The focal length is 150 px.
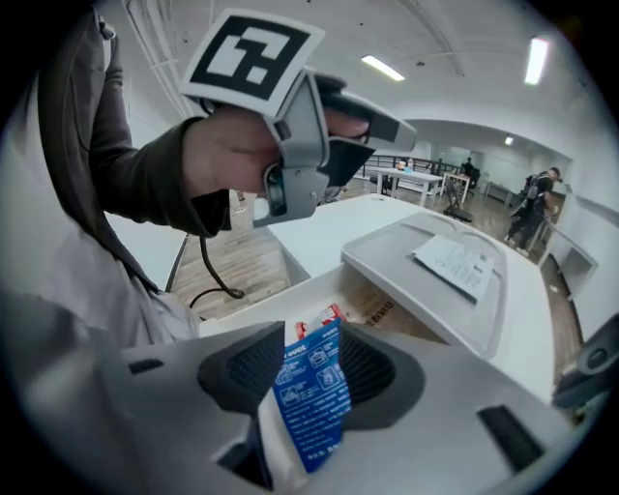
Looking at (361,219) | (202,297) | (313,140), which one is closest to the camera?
(313,140)

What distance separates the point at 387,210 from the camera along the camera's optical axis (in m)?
0.53

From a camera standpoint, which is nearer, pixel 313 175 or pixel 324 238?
pixel 313 175

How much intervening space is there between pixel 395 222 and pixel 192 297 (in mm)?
1734

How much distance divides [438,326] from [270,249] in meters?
1.80

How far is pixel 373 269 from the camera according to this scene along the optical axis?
5.95 inches

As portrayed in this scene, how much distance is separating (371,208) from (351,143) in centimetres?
48.9

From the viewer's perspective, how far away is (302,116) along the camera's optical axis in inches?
3.25

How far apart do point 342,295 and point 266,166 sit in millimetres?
180

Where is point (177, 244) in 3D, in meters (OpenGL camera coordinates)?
(-2.154, 0.085, -1.870)

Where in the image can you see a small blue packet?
(312, 401)

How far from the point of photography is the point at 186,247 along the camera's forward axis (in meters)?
2.03

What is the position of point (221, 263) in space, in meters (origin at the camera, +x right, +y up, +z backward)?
(-1.078, -0.171, -1.605)

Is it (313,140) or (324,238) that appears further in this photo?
(324,238)

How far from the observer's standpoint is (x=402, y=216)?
48.1cm

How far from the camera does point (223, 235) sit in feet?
7.30

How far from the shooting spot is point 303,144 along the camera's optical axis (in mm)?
94

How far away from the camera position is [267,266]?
1.52 meters

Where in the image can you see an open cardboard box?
(386,310)
